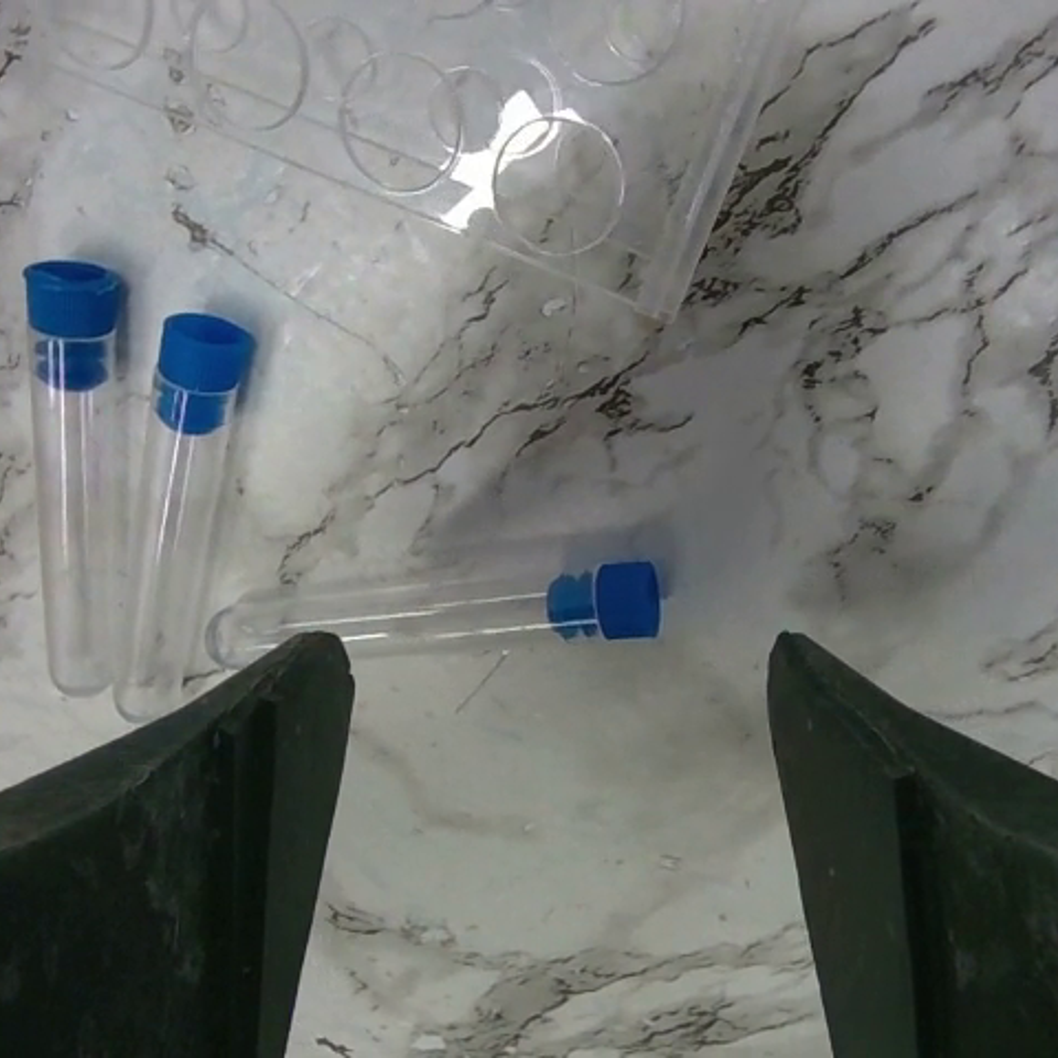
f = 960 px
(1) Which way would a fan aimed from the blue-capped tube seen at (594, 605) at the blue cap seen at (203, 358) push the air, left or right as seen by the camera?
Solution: Left
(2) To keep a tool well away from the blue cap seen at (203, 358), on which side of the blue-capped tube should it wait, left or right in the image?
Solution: Right
